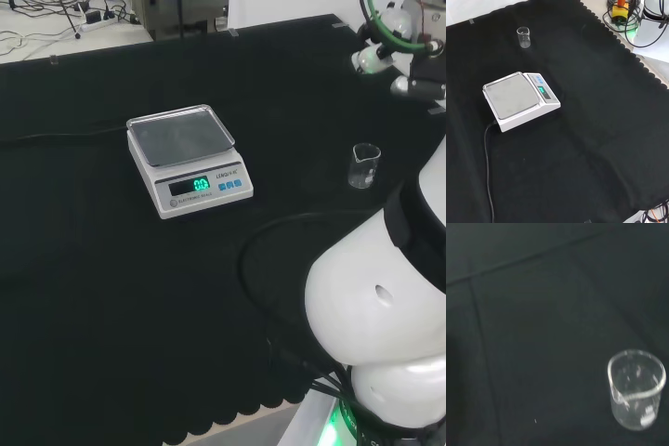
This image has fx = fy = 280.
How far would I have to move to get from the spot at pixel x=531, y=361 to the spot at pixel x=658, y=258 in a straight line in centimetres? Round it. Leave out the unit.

31

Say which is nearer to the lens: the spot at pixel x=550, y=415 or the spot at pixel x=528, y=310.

spot at pixel x=550, y=415

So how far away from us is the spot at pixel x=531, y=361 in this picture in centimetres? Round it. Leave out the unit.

41

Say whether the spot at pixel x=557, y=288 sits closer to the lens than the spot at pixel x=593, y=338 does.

Nope

